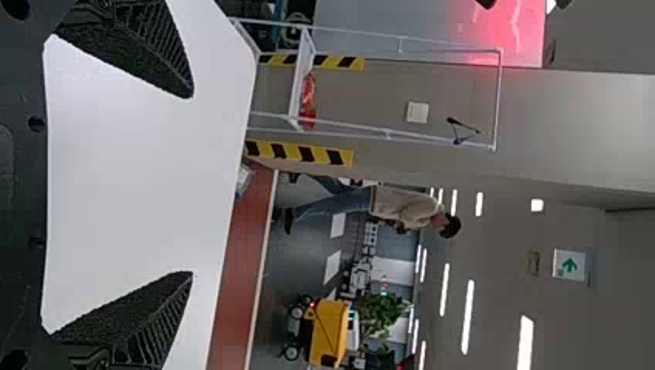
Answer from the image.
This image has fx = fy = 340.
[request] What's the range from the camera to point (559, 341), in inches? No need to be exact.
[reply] Roughly 114 inches.
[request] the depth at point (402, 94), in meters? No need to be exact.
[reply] Roughly 2.09 meters from the viewpoint.
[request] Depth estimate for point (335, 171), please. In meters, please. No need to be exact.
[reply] 2.49 meters or so.
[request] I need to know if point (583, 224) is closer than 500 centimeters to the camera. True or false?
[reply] true
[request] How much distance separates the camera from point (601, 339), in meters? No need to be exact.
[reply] It's about 2.39 meters away.
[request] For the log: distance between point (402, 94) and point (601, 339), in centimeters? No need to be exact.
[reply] About 229 centimeters apart.
